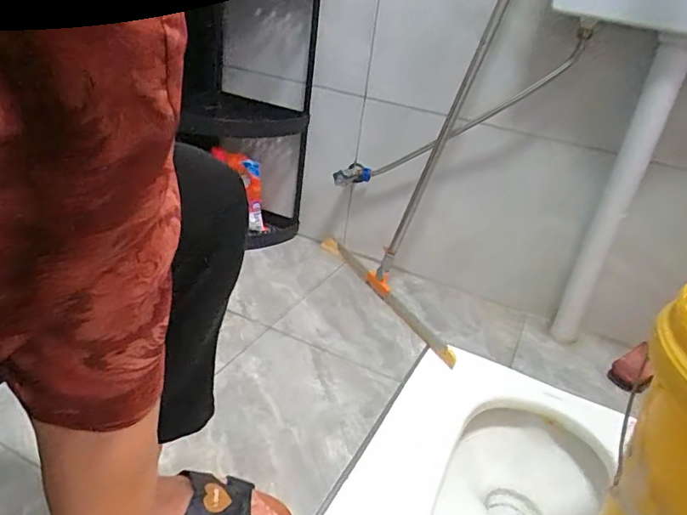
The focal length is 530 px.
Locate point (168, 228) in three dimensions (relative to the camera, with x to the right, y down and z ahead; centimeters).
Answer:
(-9.9, -1.7, 29.9)

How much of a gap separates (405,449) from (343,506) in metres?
0.131

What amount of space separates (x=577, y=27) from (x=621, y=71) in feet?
0.342

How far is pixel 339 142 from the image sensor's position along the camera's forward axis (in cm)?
112.4

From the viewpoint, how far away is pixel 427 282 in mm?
1176

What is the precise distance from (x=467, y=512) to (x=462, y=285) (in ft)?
1.577

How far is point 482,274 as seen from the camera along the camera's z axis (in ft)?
3.692

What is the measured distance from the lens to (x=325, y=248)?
1.237 meters

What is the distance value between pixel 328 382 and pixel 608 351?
516 mm

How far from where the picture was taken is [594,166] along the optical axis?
90.5 cm

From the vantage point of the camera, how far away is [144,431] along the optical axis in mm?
339

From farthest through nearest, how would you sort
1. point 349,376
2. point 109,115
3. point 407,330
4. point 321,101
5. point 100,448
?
point 321,101, point 407,330, point 349,376, point 100,448, point 109,115

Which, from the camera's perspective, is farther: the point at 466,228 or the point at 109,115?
the point at 466,228

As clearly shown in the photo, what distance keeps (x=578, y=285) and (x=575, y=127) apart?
28.9 centimetres

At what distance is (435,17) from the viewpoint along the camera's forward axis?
0.941m

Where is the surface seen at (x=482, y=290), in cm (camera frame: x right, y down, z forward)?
(29.6, 7.0, 112.5)

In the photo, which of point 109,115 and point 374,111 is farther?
point 374,111

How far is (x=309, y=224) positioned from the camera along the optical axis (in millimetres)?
1237

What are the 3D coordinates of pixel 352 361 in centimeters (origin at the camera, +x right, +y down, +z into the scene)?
(1.5, 17.4, 88.3)

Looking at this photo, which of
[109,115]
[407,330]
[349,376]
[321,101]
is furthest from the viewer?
[321,101]

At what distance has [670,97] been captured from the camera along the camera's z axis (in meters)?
0.777

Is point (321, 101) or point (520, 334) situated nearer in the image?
point (520, 334)

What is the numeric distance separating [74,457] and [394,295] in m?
0.790
